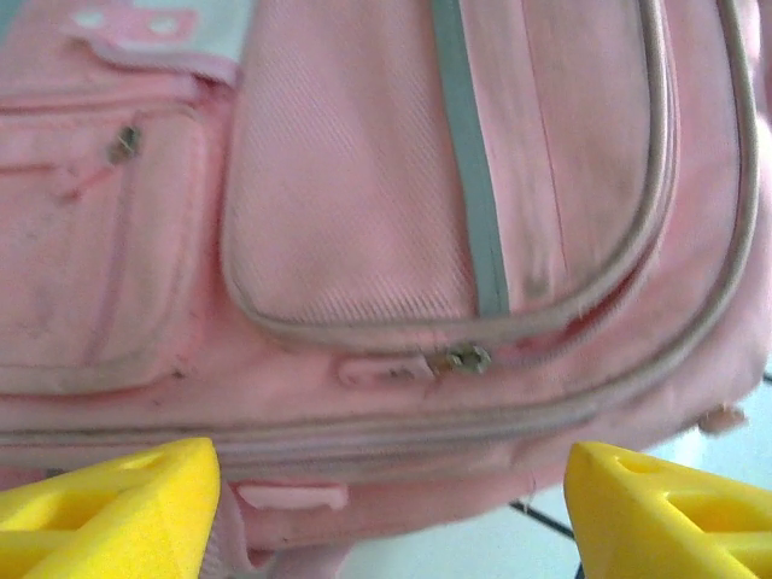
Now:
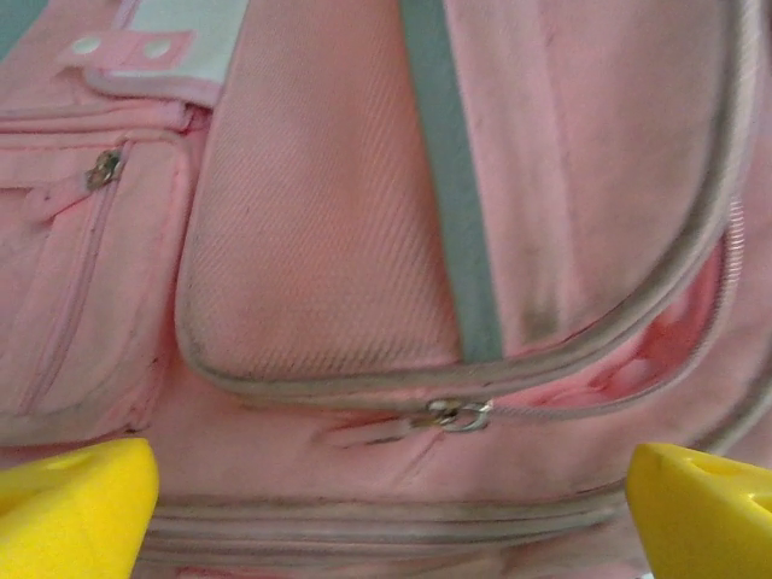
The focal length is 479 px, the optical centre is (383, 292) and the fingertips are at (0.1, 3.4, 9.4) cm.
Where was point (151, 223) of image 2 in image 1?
[177, 191]
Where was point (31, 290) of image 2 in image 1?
[71, 257]
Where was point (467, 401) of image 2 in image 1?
[477, 345]
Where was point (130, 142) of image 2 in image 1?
[148, 117]
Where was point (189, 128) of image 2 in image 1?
[201, 100]
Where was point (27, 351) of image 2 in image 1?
[77, 311]
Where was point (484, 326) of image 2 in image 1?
[495, 287]
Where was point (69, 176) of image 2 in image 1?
[90, 152]
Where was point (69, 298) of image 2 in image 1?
[108, 262]
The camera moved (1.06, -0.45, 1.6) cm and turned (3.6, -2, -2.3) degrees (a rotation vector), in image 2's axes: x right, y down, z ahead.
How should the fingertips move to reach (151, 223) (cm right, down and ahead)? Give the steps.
Match in image 1: (177, 191)
Lens distortion: small
Without the rotation = (177, 191) rotated by (-3.6, 2, 2.3) degrees = (202, 216)
Disparity in x = 202 - 151 = 51 px
Pixels from centre = 202 - 383 = -181 px
Depth = (focal length * move right - pixels from centre * move ahead) / disparity = (479 * 1.06 - (-181) * 1.6) / 51 = (507.74 - (-289.6)) / 51 = 797.34 / 51 = 15.6 cm
Right of the camera = (x - centre x) * depth / focal length = (151 - 383) * 15.6 / 479 = -7.6 cm
Down from the camera = (y - centre y) * depth / focal length = (223 - 292) * 15.6 / 479 = -2.2 cm
From the fingertips = (right, down, depth) - fingertips = (-7.6, -2.2, 15.6) - (0.1, 3.4, 9.4) = (-7.7, -5.6, 6.2) cm
Between the fingers? no
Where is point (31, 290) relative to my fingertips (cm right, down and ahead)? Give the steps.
Match in image 1: (71, 257)
Lens distortion: small
Without the rotation = (71, 257) rotated by (-3.6, 2, 2.3) degrees = (96, 276)
Disparity in x = 96 - 31 = 65 px
Pixels from centre = 96 - 383 = -287 px
Depth = (focal length * move right - pixels from centre * move ahead) / disparity = (479 * 1.06 - (-287) * 1.6) / 65 = (507.74 - (-459.2)) / 65 = 966.94 / 65 = 14.9 cm
Right of the camera ~ -11.1 cm
Down from the camera ~ -0.1 cm
From the fingertips = (right, down, depth) - fingertips = (-11.1, -0.1, 14.9) - (0.1, 3.4, 9.4) = (-11.2, -3.5, 5.5) cm
Between the fingers? no
